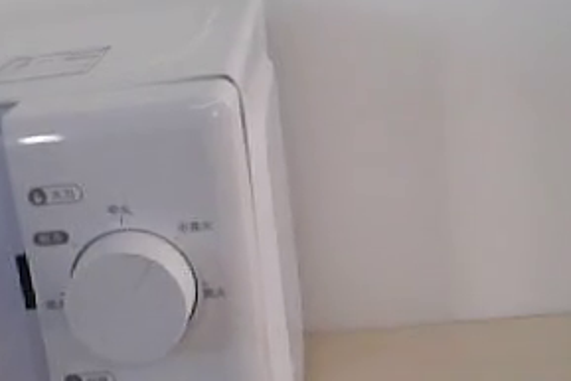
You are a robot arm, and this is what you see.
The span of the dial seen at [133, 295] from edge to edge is 4 cm.
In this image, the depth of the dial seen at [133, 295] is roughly 34 cm.
